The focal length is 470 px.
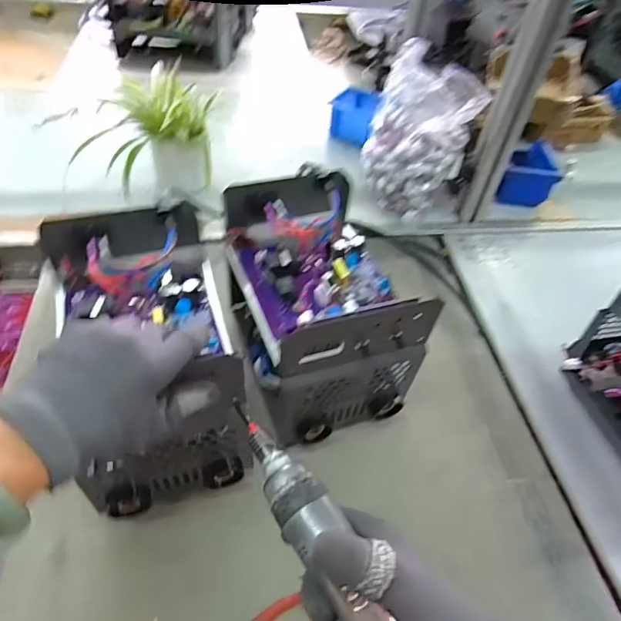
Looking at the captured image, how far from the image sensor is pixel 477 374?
1.974 ft

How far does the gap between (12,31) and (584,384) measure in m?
1.649

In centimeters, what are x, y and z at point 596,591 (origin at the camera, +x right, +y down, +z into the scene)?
(27.1, 26.6, 44.2)

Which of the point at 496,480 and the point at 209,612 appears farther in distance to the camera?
the point at 496,480

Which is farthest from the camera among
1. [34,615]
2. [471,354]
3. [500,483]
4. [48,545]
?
[471,354]

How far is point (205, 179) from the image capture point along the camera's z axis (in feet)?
2.476

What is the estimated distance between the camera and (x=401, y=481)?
1.668ft

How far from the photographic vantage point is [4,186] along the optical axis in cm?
95.8

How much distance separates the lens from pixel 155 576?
16.56 inches

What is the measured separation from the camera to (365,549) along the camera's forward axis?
277mm

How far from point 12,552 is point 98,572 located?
0.262ft

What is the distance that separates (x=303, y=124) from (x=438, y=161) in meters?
0.504

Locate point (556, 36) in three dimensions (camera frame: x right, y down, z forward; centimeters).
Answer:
(30.4, -33.8, 57.8)

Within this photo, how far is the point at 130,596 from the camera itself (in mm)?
408

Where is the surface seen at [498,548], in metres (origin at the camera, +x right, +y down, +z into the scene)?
(0.184, 0.233, 0.458)

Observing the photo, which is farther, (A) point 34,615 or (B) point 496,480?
(B) point 496,480

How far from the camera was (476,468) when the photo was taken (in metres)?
0.509

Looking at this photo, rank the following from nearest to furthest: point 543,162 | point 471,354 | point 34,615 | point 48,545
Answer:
1. point 34,615
2. point 48,545
3. point 471,354
4. point 543,162

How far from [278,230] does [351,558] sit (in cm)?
31.6

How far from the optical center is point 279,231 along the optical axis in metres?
0.484

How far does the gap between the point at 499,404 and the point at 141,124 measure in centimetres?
64.8

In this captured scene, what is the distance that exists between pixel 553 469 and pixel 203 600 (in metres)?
0.397

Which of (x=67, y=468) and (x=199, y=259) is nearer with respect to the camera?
(x=67, y=468)
